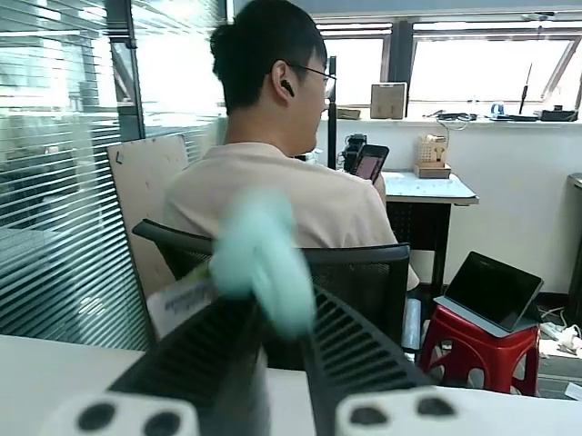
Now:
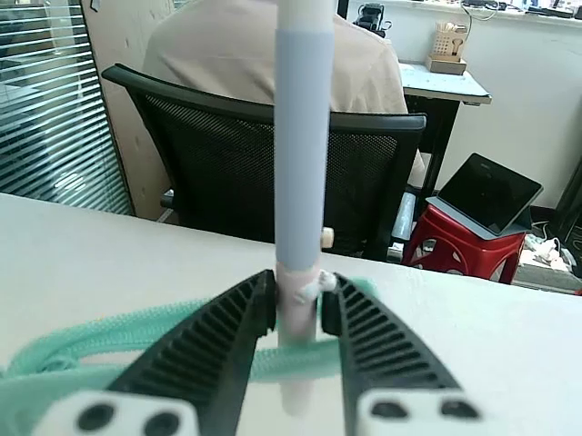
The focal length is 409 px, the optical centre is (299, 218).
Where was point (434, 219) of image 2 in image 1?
[445, 319]
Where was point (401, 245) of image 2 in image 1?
[412, 355]
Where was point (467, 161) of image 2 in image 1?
[467, 259]
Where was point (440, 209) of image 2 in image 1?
[449, 308]
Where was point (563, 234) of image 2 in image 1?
[581, 320]
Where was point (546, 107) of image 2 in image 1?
[534, 198]
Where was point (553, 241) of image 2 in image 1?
[573, 328]
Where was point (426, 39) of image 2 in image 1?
[411, 150]
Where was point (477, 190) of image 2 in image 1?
[482, 287]
